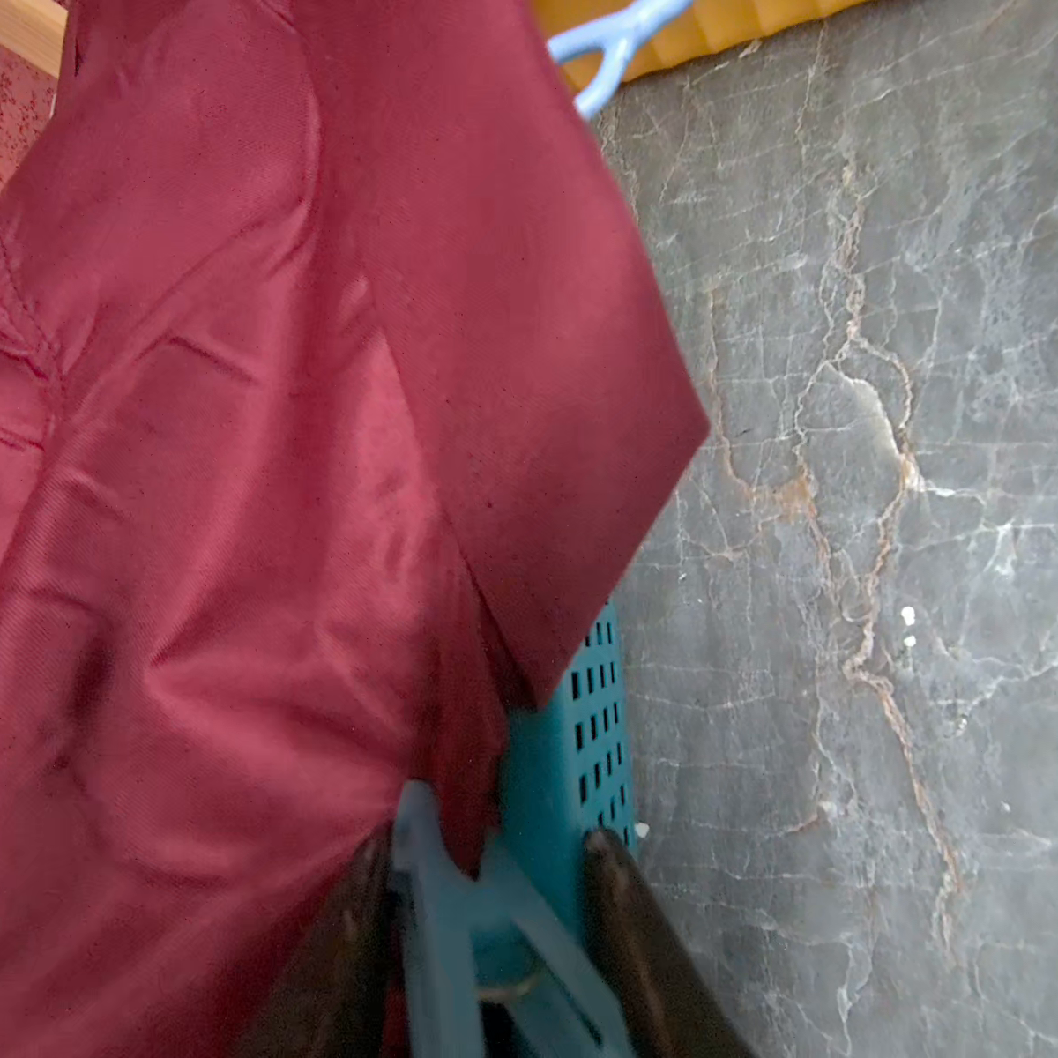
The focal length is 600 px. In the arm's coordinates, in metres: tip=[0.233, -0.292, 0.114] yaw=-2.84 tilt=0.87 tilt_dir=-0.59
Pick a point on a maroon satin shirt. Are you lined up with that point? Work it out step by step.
Maroon satin shirt: at (234, 475)
Where the gripper would land if lowered vertically: (697, 753)
Error right in the picture: about -0.037 m
Error up in the picture: about 0.060 m
Picture right, in the arm's axes = (cos(yaw), sin(yaw)) = (cos(-2.84), sin(-2.84)) = (-0.955, -0.297)
Picture up, in the arm's axes = (-sin(yaw), cos(yaw)) = (0.297, -0.955)
Move = error right * picture right + error up * picture up = -0.037 * (-0.955, -0.297) + 0.060 * (0.297, -0.955) = (0.053, -0.046) m
New position = tip + move = (0.233, -0.292) + (0.053, -0.046) = (0.286, -0.338) m
Distance to move = sqrt(0.053^2 + (-0.046)^2) = 0.070 m
Lined up (within 0.02 m)? 0.070 >= 0.02, so no
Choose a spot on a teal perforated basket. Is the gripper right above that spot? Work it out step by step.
Teal perforated basket: at (569, 784)
Where the gripper would land if lowered vertically: (697, 753)
Error right in the picture: about 0.015 m, ignoring height (the point only appears left of the landing spot because of the viewpoint)
Error up in the picture: about 0.013 m, ignoring height (the point only appears below the landing spot because of the viewpoint)
Picture right, in the arm's axes = (cos(yaw), sin(yaw)) = (cos(-2.84), sin(-2.84)) = (-0.955, -0.297)
Picture up, in the arm's axes = (-sin(yaw), cos(yaw)) = (0.297, -0.955)
Move = error right * picture right + error up * picture up = 0.015 * (-0.955, -0.297) + 0.013 * (0.297, -0.955) = (-0.010, -0.017) m
New position = tip + move = (0.233, -0.292) + (-0.010, -0.017) = (0.223, -0.309) m
Distance to move = sqrt((-0.010)^2 + (-0.017)^2) = 0.01972 m
Lined up (within 0.02 m)? 0.01972 < 0.02, so yes
